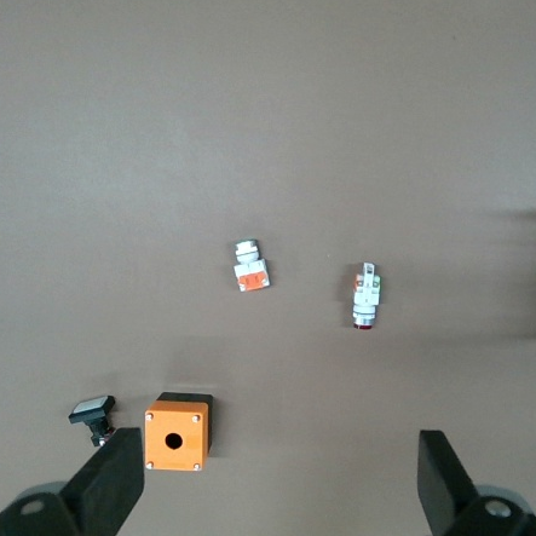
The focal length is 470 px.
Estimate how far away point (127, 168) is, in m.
0.597
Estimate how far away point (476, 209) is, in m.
0.608
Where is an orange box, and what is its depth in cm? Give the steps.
Position in the image: (178, 420)
Edge pixels: (176, 470), (179, 394)
Span in the image = √((179 - 176)² + (470 - 394)²) = 76 px
True span ≈ 9.7 cm
Depth = focal length × true span / span in the image = 470 × 9.7 / 76 = 60.0 cm
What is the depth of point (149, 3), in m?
0.572
